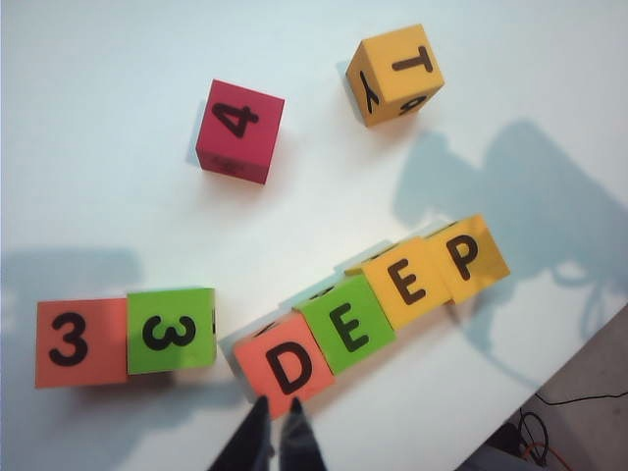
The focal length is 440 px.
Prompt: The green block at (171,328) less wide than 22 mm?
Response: nope

